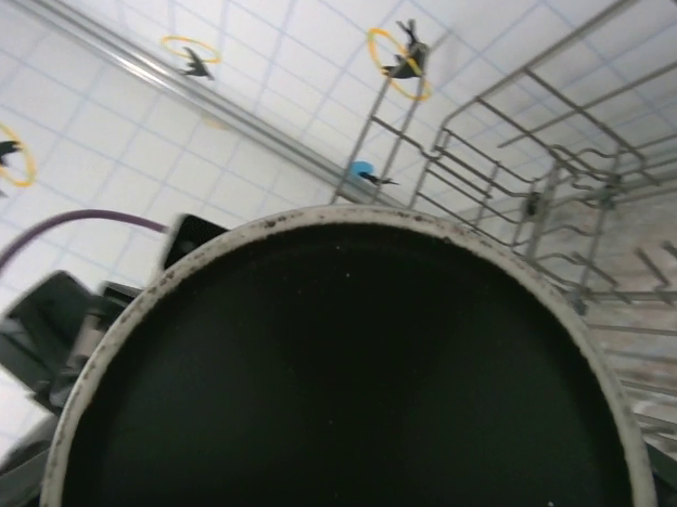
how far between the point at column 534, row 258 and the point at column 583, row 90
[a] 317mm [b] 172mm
b
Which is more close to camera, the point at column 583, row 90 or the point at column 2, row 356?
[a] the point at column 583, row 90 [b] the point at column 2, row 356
b
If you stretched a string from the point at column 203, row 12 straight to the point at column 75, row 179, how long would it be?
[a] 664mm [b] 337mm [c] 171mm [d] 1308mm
b
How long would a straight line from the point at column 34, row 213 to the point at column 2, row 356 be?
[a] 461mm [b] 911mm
a
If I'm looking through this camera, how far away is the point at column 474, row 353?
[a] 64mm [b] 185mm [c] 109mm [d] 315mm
a
